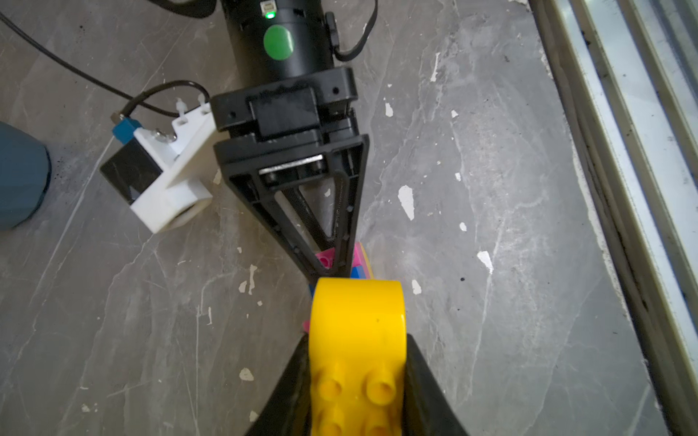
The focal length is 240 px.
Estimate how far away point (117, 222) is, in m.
0.26
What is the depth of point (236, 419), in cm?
19.9
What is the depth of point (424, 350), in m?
0.18
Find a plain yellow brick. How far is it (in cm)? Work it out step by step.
Pixel: (357, 313)
Opposite edges: (308, 356), (406, 356)
Size in the image = 406 - 308 = 98 px
Physical size: about 2.9 cm
Distance = focal length * physical size / size in the image = 240 * 2.9 / 98 = 7.1 cm
